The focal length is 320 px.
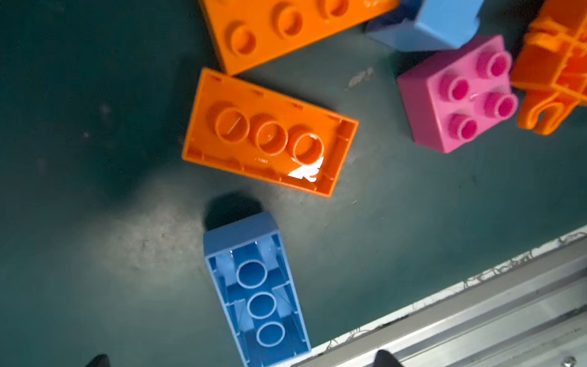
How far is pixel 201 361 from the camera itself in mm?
166

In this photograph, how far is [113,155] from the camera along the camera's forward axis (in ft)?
0.39

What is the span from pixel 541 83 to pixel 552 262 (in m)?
0.12

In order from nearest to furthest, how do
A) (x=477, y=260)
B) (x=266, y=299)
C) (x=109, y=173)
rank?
(x=109, y=173)
(x=266, y=299)
(x=477, y=260)

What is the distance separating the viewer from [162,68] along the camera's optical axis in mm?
114

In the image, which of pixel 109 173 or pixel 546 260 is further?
pixel 546 260

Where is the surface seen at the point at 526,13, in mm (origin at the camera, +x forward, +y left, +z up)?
(156, -99, 69)

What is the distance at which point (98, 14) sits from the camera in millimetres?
101

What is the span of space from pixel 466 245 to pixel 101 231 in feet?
0.62

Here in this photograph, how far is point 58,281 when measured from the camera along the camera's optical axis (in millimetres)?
127

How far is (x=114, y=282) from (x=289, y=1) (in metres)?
0.13

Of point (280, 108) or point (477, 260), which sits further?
point (477, 260)

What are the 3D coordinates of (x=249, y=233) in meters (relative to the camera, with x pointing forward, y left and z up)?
(0.132, 0.020, -0.020)

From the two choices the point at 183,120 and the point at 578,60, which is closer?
the point at 183,120

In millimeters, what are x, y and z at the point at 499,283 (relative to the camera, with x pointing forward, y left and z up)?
(210, -119, -55)

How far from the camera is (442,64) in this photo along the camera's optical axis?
133 mm

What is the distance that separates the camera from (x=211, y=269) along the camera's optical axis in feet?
0.41

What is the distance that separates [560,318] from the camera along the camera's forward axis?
0.766 ft

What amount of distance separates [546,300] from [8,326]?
0.30 meters

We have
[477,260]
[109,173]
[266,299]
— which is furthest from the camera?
[477,260]

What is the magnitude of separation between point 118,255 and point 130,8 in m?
0.10

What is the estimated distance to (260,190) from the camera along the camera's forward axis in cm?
14.3

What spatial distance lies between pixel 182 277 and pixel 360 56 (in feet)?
0.40
